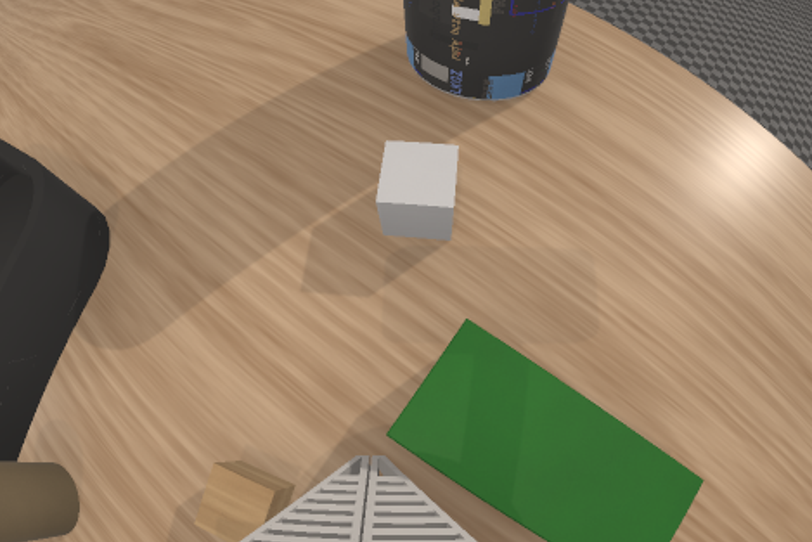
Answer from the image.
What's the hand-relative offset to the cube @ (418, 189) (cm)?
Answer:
right: 1.4 cm, up: 6.9 cm, forward: 4.8 cm
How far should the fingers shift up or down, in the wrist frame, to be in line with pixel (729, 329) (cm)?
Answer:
up: 2.7 cm
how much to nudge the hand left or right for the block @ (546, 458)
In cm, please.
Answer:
right: 4.7 cm
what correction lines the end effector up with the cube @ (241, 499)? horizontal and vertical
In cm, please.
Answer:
left: 3.8 cm, down: 0.5 cm
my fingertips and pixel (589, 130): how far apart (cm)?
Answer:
approx. 15.7 cm
